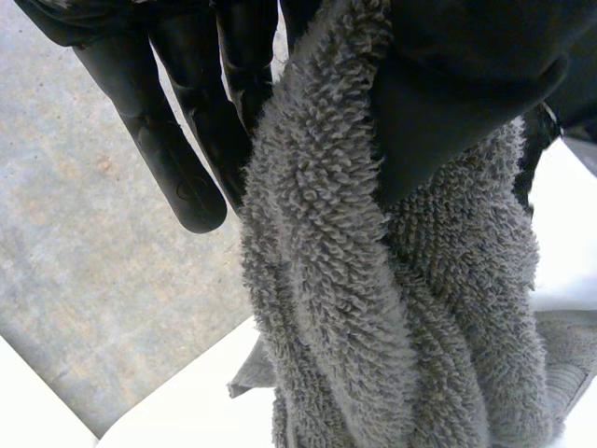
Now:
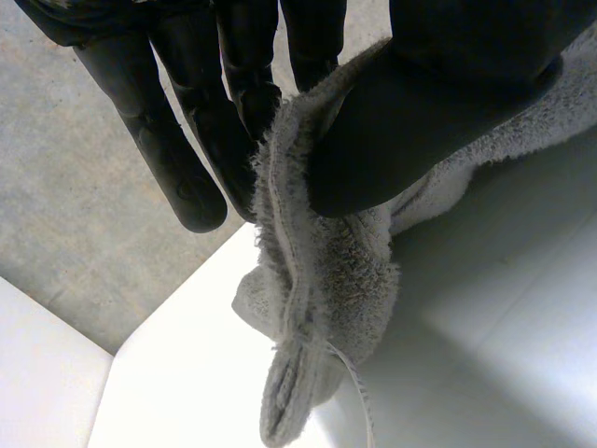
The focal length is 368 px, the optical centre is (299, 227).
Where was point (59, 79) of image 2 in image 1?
[102, 194]
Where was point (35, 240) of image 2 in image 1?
[54, 323]
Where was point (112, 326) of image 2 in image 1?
[104, 408]
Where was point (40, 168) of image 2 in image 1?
[72, 263]
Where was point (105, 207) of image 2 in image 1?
[119, 300]
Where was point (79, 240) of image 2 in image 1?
[91, 327]
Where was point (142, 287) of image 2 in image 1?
[137, 375]
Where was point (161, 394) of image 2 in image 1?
out of view
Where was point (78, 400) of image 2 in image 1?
out of view
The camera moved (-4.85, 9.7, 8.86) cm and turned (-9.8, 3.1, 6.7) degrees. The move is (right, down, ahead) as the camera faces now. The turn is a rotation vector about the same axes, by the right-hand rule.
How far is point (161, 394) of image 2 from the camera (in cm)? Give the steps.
Same point in image 1: out of view, so can't triangulate
Depth by eye ≈ 40.5 cm
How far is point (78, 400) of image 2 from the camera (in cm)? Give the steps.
Same point in image 1: out of view, so can't triangulate
Depth by eye ≈ 49.4 cm
